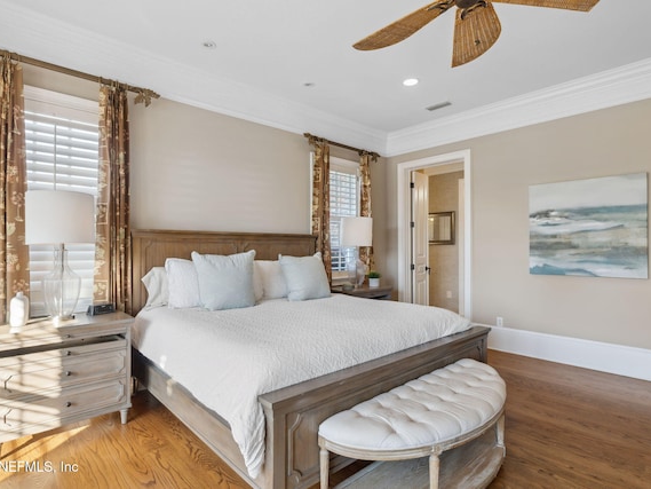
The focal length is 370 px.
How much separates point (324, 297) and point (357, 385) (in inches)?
66.0

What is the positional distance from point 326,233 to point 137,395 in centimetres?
265

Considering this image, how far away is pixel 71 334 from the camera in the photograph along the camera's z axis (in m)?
2.34

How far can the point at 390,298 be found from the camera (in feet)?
17.3

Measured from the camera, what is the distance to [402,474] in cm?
194

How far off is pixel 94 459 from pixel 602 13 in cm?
451

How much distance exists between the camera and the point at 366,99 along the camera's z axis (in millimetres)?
4257

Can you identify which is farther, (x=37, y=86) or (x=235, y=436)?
(x=37, y=86)

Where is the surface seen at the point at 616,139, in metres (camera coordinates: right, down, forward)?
(2.90, -1.05, 3.75)

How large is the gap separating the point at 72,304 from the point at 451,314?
9.37 ft

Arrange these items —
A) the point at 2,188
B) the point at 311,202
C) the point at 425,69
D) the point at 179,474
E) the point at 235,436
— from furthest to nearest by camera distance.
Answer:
the point at 311,202 > the point at 425,69 > the point at 2,188 > the point at 179,474 > the point at 235,436

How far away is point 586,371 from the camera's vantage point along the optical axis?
12.4 feet

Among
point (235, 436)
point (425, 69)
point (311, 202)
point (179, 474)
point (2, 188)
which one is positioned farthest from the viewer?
point (311, 202)

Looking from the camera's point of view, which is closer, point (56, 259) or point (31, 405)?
point (31, 405)

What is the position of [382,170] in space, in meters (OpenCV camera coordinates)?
(0.87, -1.14, 5.67)

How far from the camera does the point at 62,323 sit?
2.42 m

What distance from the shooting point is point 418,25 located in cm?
211

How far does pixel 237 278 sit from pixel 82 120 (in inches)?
70.1

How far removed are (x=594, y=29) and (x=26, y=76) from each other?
14.2ft

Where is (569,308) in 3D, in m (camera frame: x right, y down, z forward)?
(2.61, 0.69, 4.02)

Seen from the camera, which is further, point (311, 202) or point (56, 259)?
point (311, 202)

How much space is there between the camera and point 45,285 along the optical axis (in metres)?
2.47

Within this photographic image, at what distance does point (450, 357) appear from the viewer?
268 centimetres
